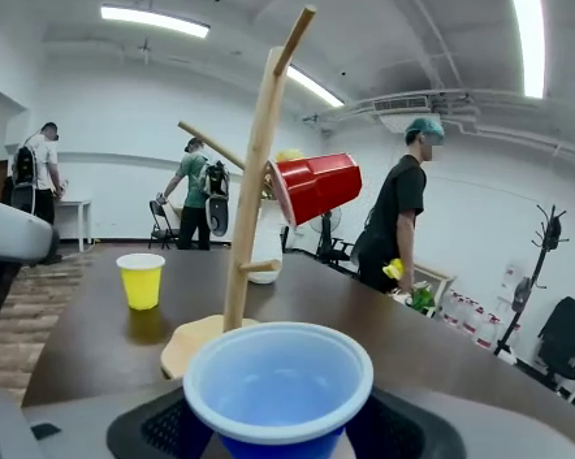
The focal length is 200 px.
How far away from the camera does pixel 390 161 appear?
3.42 metres

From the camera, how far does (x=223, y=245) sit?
156.56 inches

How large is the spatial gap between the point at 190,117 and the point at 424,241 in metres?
4.22

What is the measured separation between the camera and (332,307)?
41.0 centimetres

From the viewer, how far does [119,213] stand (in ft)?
8.96

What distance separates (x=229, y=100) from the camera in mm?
3291

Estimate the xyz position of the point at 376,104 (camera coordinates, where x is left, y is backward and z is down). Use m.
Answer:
(-1.353, -2.826, -1.991)

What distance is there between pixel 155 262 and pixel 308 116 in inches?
174.40

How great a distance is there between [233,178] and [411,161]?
3.32 meters

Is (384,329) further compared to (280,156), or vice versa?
(280,156)

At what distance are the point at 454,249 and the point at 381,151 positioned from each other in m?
2.18

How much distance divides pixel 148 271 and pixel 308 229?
15.035ft

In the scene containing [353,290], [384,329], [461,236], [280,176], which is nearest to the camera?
[280,176]

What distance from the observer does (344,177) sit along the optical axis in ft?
0.58

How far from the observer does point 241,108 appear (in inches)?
135.63

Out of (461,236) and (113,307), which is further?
(461,236)

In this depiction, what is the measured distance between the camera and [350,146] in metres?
4.16

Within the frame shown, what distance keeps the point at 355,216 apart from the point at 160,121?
380.4 cm

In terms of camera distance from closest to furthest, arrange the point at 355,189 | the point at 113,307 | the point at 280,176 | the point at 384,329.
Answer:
the point at 280,176 < the point at 355,189 < the point at 113,307 < the point at 384,329

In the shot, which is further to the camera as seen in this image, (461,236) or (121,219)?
(121,219)

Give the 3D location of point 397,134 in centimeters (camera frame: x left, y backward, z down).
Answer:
(-198.8, -337.3, -182.4)

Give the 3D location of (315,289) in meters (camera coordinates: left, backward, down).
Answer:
(-0.075, -0.502, 0.157)

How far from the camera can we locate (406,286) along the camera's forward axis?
32.82 inches
